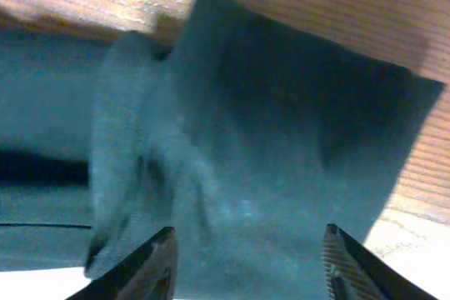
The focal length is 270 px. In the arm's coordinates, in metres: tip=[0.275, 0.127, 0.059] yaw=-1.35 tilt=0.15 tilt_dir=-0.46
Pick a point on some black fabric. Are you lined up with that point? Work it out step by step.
Black fabric: pixel (252, 132)
Going straight down, the gripper lands at: (237, 172)
Gap right in the image ~ 0.008 m
Gap up in the image ~ 0.024 m
Image right, in the arm's axes = (cos(yaw), sin(yaw)) = (cos(-1.35), sin(-1.35)) = (0.219, -0.976)
Image up, in the arm's axes = (-sin(yaw), cos(yaw)) = (0.976, 0.219)
Move = gap right * image right + gap up * image up = 0.008 * (0.219, -0.976) + 0.024 * (0.976, 0.219) = (0.025, -0.003) m
New position = tip + move = (0.275, 0.127) + (0.025, -0.003) = (0.300, 0.124) m
Distance to move = sqrt(0.025**2 + (-0.003)**2) = 0.025 m
Lined up (within 0.02 m)? 0.025 >= 0.02, so no
